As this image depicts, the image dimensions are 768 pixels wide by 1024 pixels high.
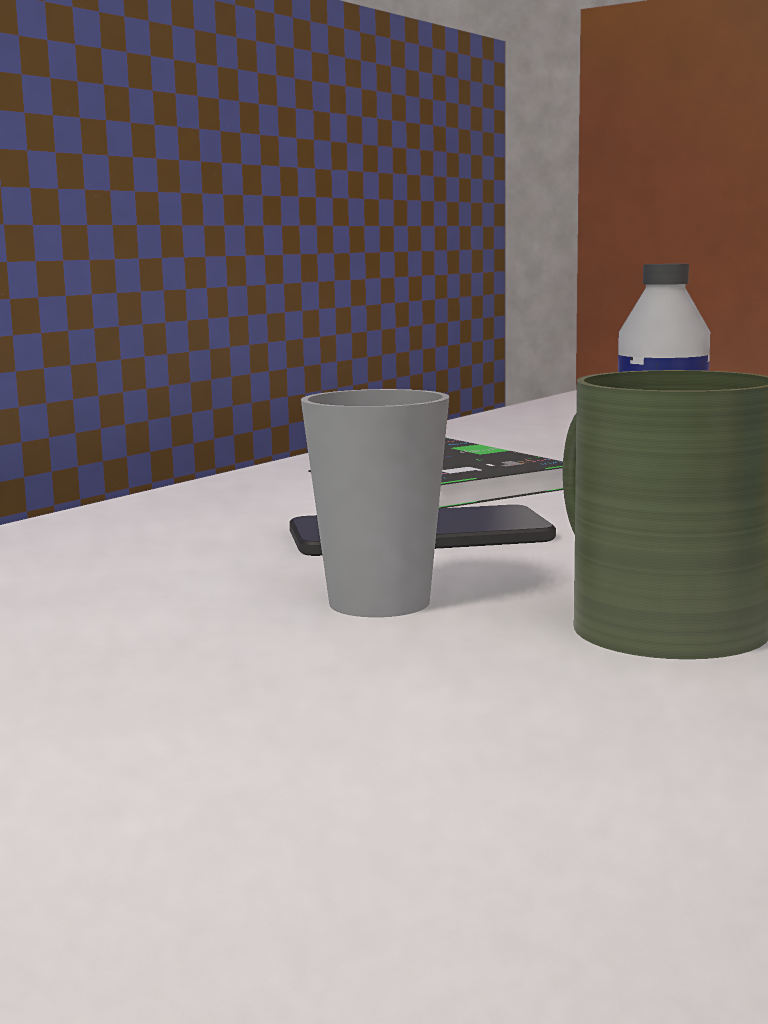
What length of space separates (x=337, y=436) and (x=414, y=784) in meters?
0.196

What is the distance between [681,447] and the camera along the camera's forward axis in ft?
1.584

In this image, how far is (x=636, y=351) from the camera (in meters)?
0.832

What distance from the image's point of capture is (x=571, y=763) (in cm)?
40.3

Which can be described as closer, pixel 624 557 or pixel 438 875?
pixel 438 875

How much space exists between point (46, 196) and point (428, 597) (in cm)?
51.2

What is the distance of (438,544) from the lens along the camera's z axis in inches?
27.12

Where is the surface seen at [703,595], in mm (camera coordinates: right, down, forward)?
(126, 33, 495)

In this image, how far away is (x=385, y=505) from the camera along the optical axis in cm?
54.9

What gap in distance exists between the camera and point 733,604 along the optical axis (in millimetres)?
499

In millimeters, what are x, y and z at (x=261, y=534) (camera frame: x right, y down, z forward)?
(-72, 13, 734)

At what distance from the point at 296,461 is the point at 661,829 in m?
0.656

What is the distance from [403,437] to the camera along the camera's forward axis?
0.541m

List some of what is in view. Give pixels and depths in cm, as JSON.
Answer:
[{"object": "cup", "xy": [377, 494], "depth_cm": 54.7}]

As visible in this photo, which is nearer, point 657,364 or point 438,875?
point 438,875

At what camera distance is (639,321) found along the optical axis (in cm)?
83.2

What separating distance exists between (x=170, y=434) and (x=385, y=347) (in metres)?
0.326

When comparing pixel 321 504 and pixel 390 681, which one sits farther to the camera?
pixel 321 504
